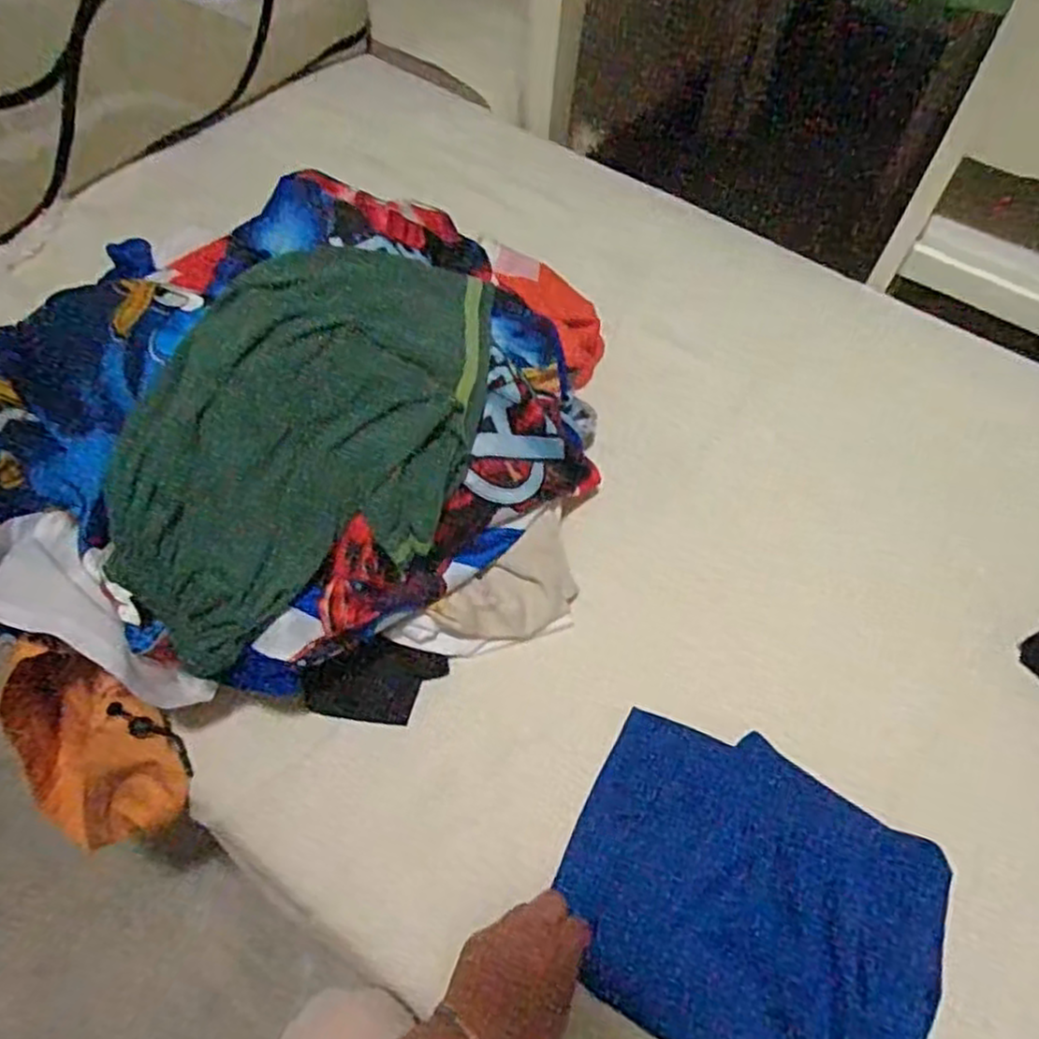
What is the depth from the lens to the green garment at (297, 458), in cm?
55.1
